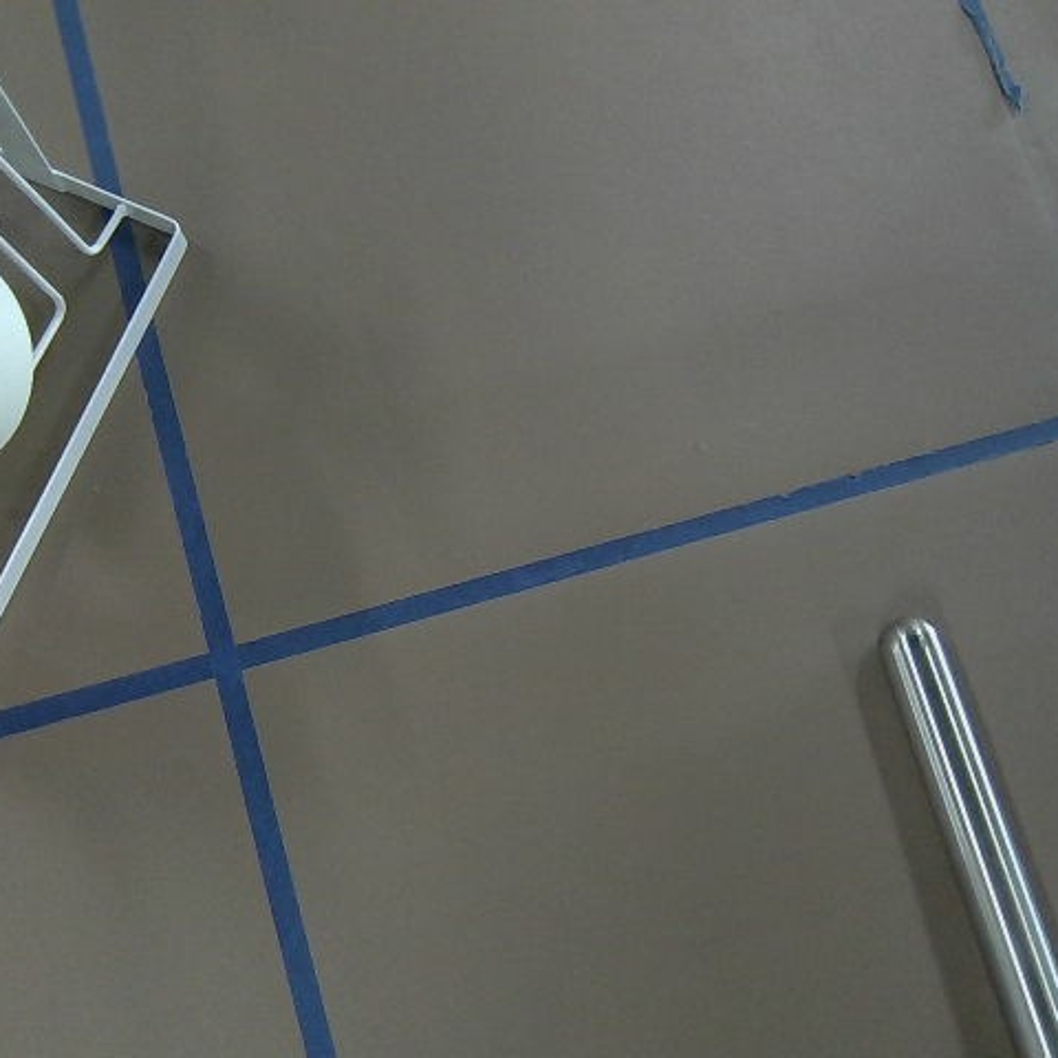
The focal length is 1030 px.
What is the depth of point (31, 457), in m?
0.399
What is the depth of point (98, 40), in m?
0.434
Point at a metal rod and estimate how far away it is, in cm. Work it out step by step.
Location: (944, 728)
Edges: (952, 853), (1012, 832)
Apparent size = √((1012 - 952)² + (853 - 832)²) = 64 px
True size ≈ 2.6 cm
Distance = focal length · true size / apparent size = 1030 · 2.6 / 64 = 41.8 cm
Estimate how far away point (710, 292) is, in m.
0.440
